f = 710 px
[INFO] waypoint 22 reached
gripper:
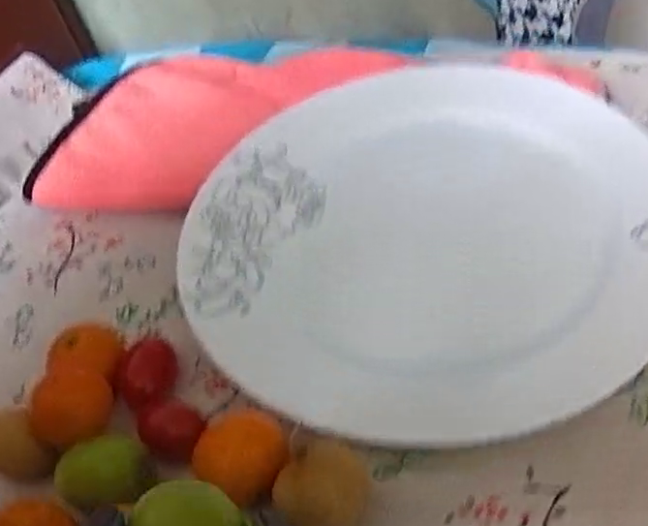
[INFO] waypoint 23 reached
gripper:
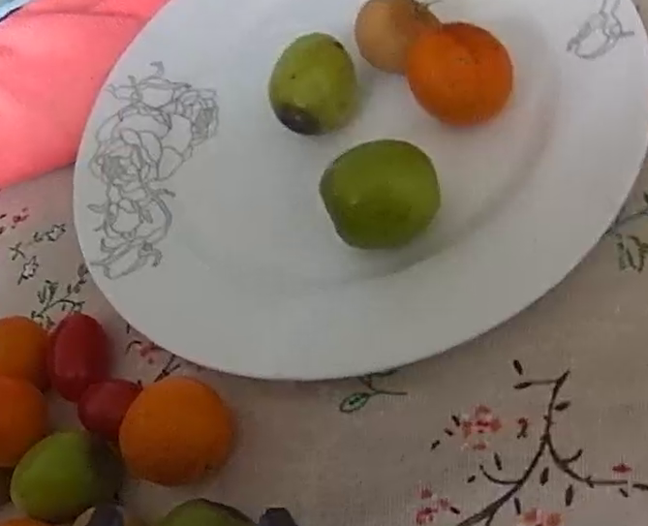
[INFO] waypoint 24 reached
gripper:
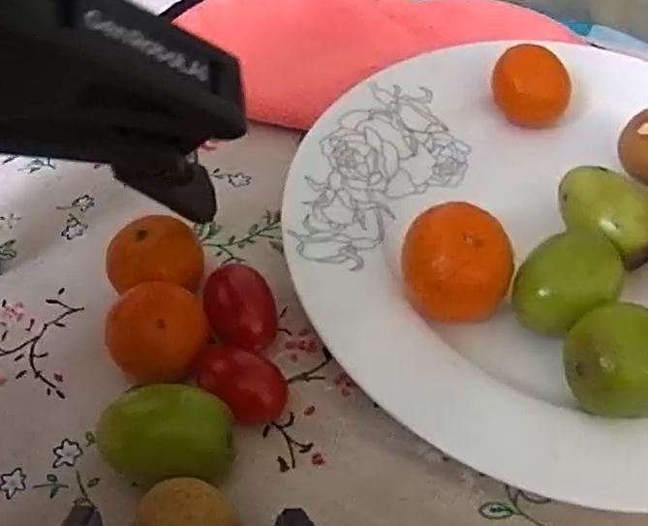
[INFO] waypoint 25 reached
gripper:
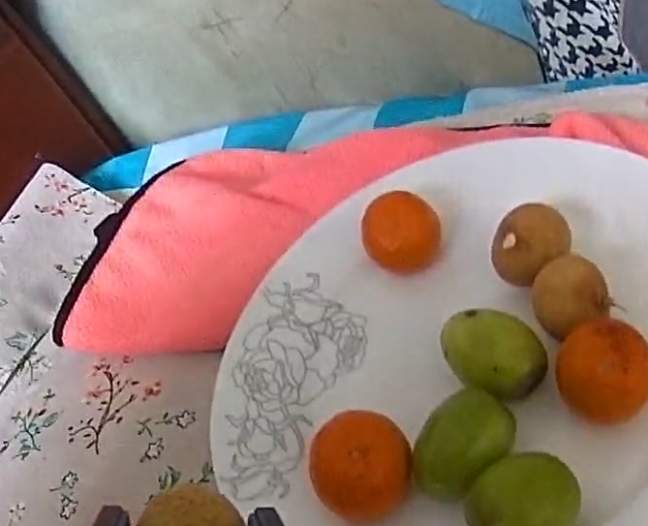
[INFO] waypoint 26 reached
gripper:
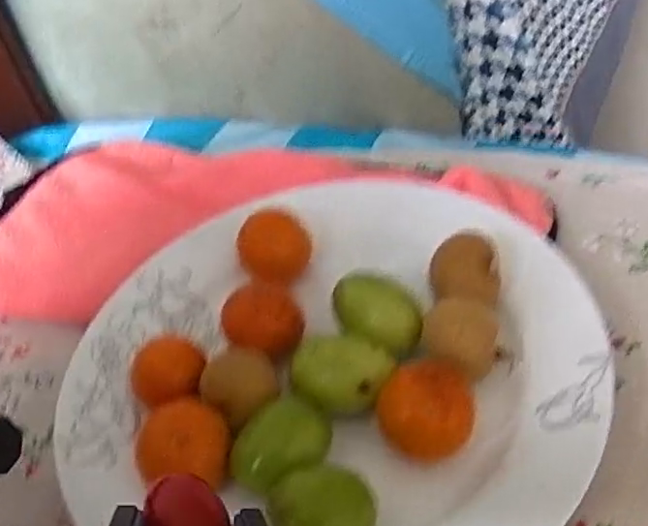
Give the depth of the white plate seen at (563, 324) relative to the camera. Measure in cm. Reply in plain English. The white plate seen at (563, 324) lies at roughly 25.2 cm from the camera.
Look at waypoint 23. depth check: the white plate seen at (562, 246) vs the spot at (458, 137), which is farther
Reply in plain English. Between the white plate seen at (562, 246) and the spot at (458, 137), the greater distance from the camera belongs to the spot at (458, 137).
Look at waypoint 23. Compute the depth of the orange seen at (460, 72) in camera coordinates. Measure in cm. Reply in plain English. The distance between the lens and the orange seen at (460, 72) is 20.2 cm.
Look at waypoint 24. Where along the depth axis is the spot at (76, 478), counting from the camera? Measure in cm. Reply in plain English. The depth of the spot at (76, 478) is 18.8 cm.
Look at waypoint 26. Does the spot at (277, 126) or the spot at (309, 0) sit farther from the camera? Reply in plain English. When the spot at (277, 126) and the spot at (309, 0) are compared by camera distance, the farther is the spot at (277, 126).
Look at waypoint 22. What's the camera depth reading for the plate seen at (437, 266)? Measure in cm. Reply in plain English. The camera sees the plate seen at (437, 266) at a depth of 27.5 cm.
